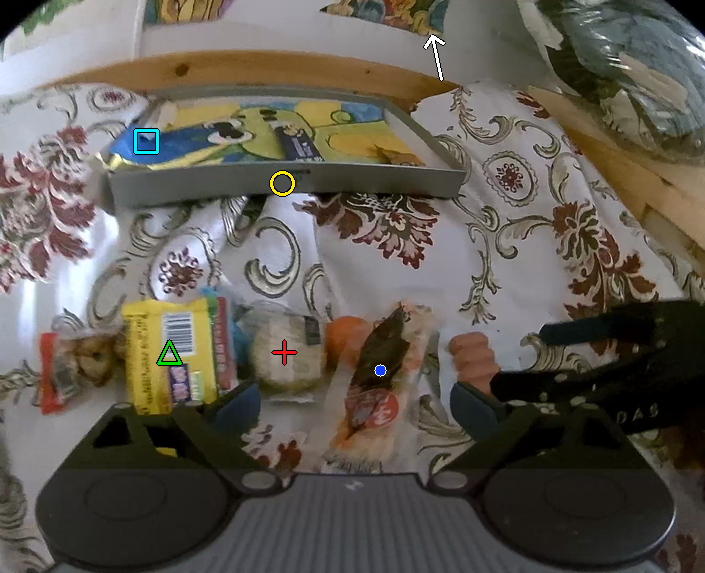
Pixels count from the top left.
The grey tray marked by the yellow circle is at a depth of 263 mm.
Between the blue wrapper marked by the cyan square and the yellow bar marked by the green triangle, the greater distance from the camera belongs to the blue wrapper.
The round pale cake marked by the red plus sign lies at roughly 192 mm from the camera.
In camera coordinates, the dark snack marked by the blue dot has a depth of 176 mm.
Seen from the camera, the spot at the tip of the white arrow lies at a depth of 449 mm.
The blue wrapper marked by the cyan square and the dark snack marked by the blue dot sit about 336 mm from each other.
